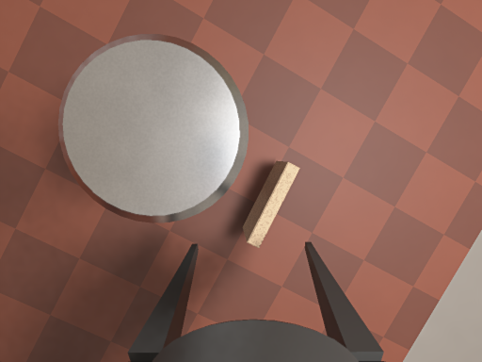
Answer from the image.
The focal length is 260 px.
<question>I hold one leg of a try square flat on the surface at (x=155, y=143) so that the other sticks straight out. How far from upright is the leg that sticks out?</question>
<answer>0°</answer>
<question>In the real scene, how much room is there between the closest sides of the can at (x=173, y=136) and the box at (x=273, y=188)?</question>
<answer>3.2 cm</answer>
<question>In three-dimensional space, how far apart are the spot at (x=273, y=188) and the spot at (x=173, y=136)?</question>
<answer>9.5 cm</answer>
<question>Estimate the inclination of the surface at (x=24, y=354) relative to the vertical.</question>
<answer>90°</answer>
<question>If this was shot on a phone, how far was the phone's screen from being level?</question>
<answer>7°</answer>
